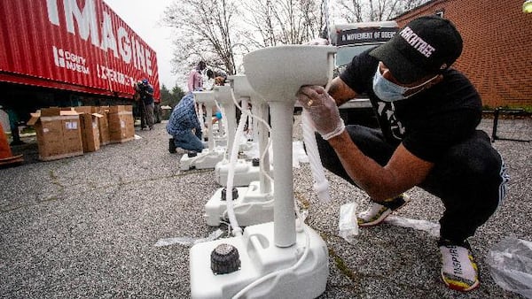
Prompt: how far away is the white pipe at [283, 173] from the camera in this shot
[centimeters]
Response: 118

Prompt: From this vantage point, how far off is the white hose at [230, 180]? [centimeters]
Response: 141

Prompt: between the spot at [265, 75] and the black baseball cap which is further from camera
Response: black baseball cap

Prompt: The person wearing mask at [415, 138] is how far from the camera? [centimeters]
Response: 128

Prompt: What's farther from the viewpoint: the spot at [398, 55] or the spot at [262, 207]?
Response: spot at [262, 207]

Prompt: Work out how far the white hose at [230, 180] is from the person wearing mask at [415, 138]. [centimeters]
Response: 80

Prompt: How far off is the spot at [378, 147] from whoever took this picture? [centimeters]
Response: 171

